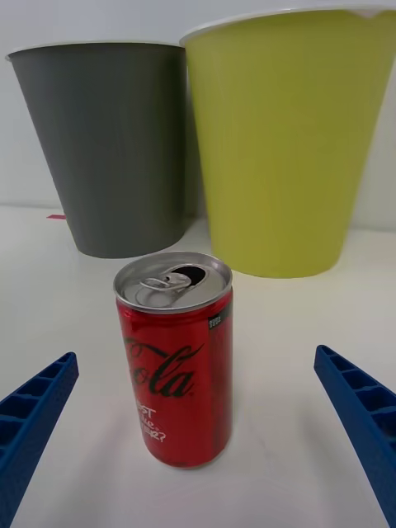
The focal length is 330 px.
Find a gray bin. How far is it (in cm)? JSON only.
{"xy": [113, 138], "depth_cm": 33.3}
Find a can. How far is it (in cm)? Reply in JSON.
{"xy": [176, 325], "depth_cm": 12.3}
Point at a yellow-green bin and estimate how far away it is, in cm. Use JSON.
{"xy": [285, 129], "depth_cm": 26.5}
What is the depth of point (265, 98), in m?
0.256
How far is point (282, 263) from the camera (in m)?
0.337
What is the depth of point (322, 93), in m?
0.247
